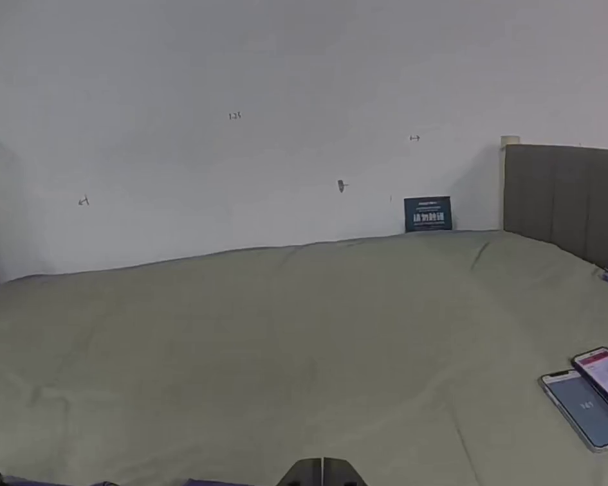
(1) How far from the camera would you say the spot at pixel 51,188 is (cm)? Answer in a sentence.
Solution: The photo places the spot at pixel 51,188 at a depth of 123.8 centimetres.
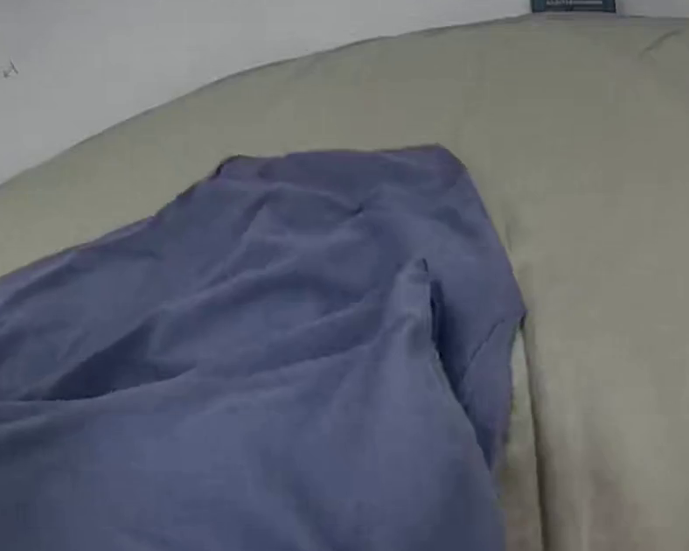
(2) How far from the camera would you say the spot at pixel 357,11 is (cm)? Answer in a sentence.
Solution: The photo places the spot at pixel 357,11 at a depth of 97.1 centimetres.
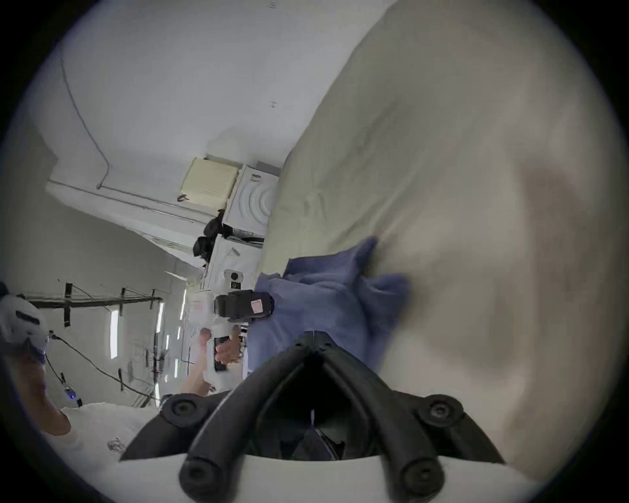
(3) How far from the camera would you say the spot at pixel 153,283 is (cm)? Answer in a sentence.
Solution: The photo places the spot at pixel 153,283 at a depth of 318.5 centimetres.
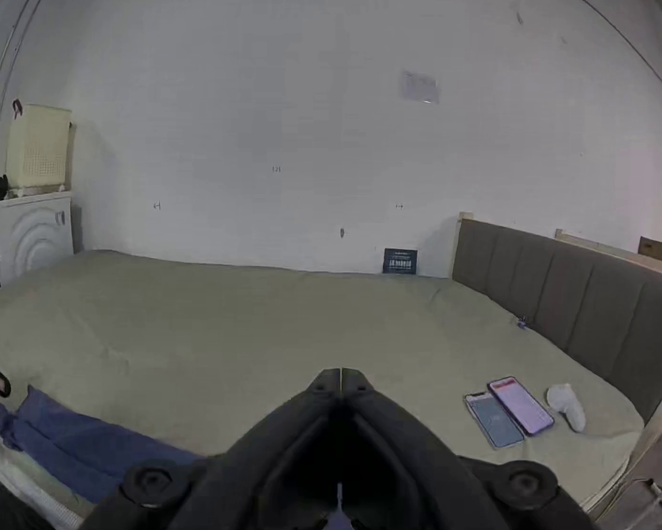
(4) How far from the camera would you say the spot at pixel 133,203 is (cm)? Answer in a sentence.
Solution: The photo places the spot at pixel 133,203 at a depth of 117.5 centimetres.
